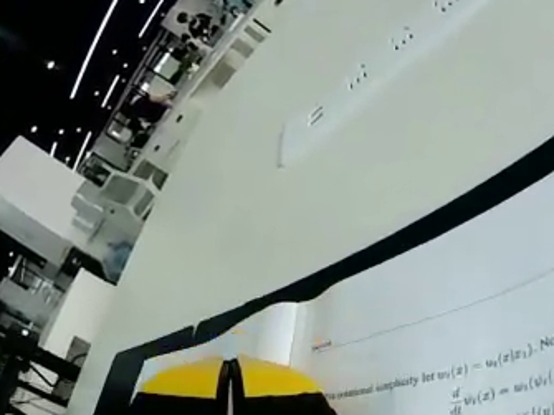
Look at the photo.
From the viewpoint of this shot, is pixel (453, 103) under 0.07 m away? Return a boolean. False
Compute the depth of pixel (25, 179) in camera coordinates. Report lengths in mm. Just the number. 3647
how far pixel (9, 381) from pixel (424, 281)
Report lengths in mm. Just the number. 560
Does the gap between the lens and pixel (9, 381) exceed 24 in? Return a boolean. False
